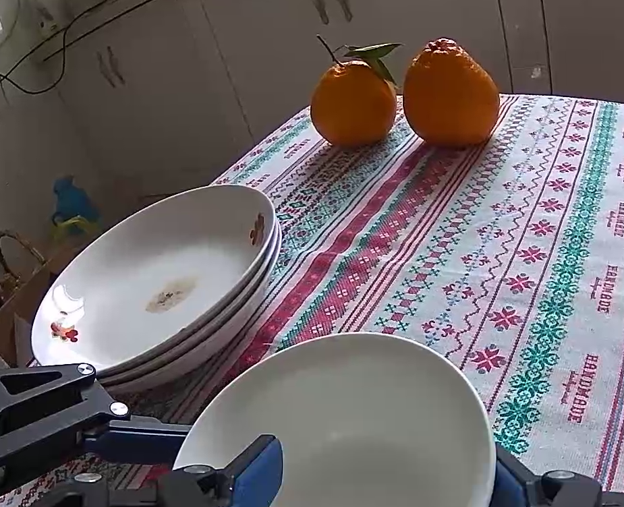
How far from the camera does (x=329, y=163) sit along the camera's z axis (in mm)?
456

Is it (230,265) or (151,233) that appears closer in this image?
(230,265)

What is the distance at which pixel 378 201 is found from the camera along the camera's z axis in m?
0.373

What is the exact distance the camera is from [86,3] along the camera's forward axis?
1459 millimetres

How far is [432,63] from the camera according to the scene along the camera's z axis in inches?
14.62

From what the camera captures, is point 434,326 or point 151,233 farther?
point 151,233

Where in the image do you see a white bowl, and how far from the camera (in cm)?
[369,449], 16.2 cm

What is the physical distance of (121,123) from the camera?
1673mm

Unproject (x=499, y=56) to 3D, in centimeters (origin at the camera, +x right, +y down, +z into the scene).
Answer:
(37.6, -42.8, 95.3)

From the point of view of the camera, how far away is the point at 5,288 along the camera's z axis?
132.4 centimetres

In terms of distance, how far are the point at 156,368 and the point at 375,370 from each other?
12.6 centimetres

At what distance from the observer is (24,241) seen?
136.5 centimetres

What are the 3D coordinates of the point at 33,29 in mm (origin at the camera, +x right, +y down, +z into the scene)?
(-1076, -888, 1571)

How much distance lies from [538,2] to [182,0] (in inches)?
35.33

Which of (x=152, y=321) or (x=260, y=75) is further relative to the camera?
(x=260, y=75)

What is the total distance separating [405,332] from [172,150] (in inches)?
60.45

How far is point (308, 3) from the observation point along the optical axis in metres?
1.084

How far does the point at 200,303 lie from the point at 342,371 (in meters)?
0.179
